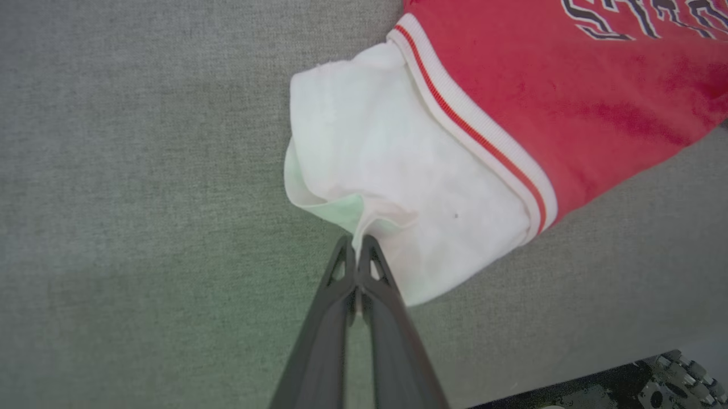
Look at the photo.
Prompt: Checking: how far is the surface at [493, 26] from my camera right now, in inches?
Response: It's roughly 4.7 inches from the lens.

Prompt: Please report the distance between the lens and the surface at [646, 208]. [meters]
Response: The surface at [646, 208] sits about 0.136 meters away.

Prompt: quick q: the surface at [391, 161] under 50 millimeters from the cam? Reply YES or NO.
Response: NO.

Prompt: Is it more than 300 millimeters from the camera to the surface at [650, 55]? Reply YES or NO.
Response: NO.

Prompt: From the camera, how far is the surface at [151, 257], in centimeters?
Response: Approximately 11.5 centimeters.

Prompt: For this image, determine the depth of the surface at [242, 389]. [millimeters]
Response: I'd say 121 millimeters.

